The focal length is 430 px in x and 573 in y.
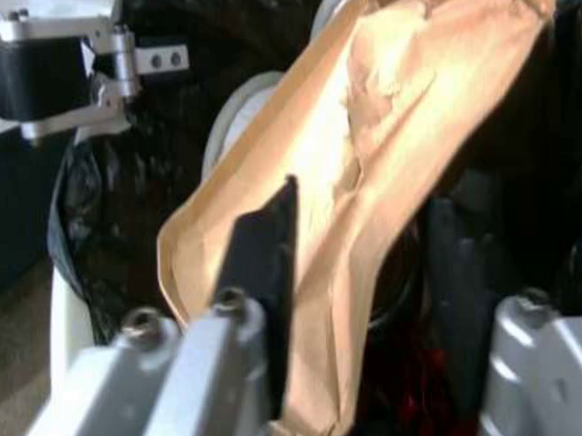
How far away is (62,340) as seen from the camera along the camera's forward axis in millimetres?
236

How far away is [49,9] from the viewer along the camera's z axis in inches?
17.52

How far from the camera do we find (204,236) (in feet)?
0.55

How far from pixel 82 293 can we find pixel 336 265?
16.3 centimetres

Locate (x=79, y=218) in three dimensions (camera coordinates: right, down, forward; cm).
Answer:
(-11.3, 0.0, 24.0)

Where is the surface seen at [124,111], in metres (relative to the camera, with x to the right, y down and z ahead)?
(-0.089, -0.043, 0.239)

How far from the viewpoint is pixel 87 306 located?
0.24 meters

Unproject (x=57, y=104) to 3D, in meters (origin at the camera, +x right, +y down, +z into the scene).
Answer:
(-0.108, -0.040, 0.207)

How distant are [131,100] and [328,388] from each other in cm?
16.5

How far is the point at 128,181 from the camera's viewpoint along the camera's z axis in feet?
0.83

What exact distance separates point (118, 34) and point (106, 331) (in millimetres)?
119

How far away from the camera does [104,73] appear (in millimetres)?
230

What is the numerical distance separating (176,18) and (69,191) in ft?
0.30

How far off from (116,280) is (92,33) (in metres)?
0.10

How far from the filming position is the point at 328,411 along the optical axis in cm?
14.1

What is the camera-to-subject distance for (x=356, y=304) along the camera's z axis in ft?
0.45

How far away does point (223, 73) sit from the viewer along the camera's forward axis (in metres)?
0.26

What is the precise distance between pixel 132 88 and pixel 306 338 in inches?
5.86
